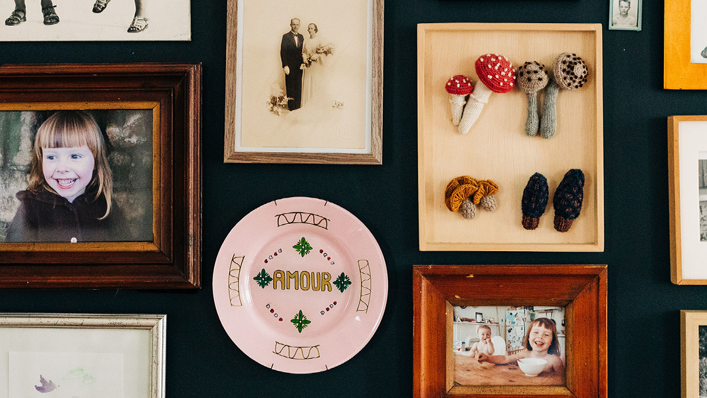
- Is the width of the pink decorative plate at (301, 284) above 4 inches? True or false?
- true
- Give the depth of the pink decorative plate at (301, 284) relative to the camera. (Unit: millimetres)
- 798 millimetres, roughly.
